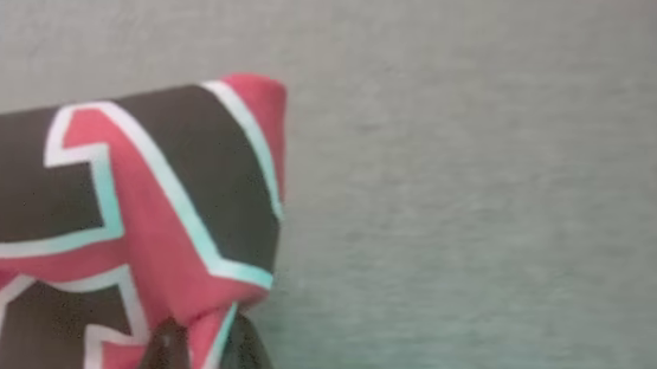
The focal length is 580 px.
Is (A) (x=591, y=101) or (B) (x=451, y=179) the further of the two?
(A) (x=591, y=101)

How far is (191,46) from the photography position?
0.617ft

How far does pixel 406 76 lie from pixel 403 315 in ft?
0.26

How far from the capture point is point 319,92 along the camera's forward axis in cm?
17.5

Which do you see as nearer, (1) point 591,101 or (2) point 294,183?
(2) point 294,183

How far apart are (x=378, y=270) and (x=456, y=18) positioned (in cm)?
9.9

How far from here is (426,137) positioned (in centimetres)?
16.5

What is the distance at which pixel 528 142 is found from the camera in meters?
0.17

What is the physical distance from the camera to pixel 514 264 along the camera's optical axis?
0.14 metres

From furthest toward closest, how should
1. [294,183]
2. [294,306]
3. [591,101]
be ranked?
1. [591,101]
2. [294,183]
3. [294,306]

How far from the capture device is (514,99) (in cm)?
17.6

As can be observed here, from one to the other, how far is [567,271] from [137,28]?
5.71 inches

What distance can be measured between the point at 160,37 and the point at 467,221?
0.11 m

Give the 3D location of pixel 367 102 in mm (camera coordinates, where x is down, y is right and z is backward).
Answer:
(-22, 10, -173)

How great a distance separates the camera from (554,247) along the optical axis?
0.14 metres

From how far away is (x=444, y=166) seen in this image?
0.518 ft

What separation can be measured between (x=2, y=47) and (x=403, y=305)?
0.507 feet

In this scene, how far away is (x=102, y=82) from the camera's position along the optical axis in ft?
0.57

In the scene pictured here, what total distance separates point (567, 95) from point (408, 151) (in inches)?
1.91

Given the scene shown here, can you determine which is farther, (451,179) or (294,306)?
(451,179)

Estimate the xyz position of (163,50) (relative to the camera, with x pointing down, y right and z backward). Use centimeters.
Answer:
(-4.3, -5.2, -18.6)

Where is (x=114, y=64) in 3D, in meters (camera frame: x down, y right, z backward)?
(-0.038, -0.067, -0.181)

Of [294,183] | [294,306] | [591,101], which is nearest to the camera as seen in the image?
[294,306]
